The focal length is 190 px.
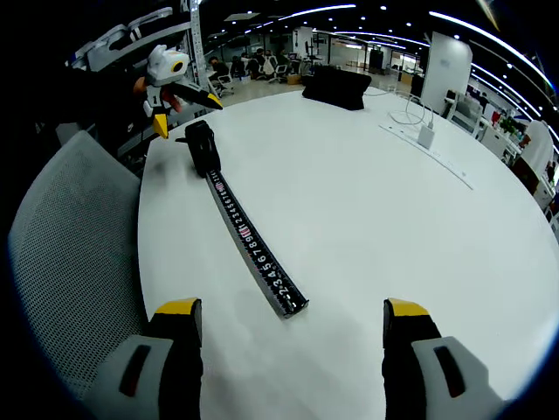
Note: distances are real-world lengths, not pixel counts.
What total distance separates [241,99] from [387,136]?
3797 millimetres

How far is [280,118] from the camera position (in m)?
0.44

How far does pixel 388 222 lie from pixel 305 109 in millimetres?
430

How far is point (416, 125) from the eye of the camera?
0.44 m

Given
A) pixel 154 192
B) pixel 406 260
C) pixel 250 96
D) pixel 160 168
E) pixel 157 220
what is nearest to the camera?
pixel 406 260

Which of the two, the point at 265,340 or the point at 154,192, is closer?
the point at 265,340

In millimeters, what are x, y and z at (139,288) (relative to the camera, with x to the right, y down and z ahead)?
(-210, 104, 184)

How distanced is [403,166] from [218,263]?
1.115 ft

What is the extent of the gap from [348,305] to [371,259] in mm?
58

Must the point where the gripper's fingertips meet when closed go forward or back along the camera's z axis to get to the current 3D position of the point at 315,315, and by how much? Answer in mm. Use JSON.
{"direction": "forward", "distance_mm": 24}

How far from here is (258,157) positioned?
12.51 inches

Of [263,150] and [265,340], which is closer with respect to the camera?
[265,340]

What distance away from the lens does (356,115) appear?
1.513 ft

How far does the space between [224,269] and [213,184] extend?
0.14 m

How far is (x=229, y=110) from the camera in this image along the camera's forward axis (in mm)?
546

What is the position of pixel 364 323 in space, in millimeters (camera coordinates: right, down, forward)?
(71, 100, 139)

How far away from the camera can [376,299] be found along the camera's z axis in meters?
0.15

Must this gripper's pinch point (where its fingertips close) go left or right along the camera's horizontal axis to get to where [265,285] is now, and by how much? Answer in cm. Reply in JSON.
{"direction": "left", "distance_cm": 2.4}

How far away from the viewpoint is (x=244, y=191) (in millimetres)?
262

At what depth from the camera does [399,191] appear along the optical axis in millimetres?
248

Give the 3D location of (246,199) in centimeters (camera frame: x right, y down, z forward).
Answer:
(-5.6, -2.1, 25.0)

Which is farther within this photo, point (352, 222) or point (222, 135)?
point (222, 135)

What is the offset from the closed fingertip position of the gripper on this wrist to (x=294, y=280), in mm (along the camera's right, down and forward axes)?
(3, 3, 48)

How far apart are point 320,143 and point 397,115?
407 mm

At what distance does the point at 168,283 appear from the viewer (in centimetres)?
17.2

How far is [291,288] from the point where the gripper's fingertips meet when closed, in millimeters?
28

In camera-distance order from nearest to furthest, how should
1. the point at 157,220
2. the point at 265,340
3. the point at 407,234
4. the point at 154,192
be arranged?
the point at 265,340, the point at 407,234, the point at 157,220, the point at 154,192
